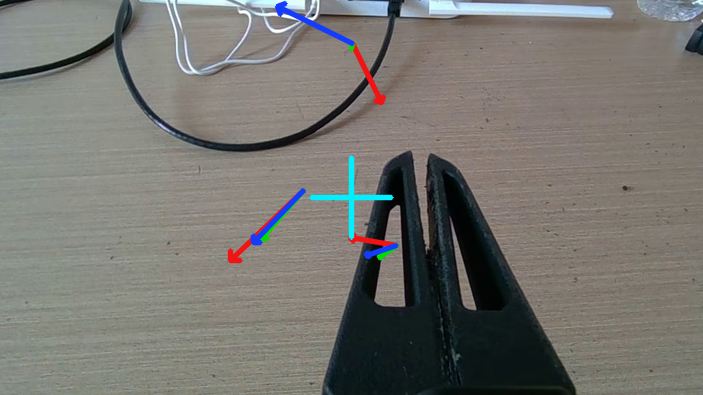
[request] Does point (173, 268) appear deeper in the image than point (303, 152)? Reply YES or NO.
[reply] NO
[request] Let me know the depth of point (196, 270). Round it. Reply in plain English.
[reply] The picture puts point (196, 270) at a depth of 29 cm.
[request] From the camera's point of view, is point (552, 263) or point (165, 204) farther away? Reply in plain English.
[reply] From the camera's viewpoint, the farther of point (165, 204) and point (552, 263) is point (165, 204).
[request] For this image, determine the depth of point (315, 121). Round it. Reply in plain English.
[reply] The z-distance from the camera to point (315, 121) is 37 cm.
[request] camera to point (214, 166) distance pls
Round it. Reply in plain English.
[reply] By my estimate, point (214, 166) is 35 cm from the camera.
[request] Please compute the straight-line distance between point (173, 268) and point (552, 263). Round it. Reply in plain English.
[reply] The distance of point (173, 268) from point (552, 263) is about 24 cm.
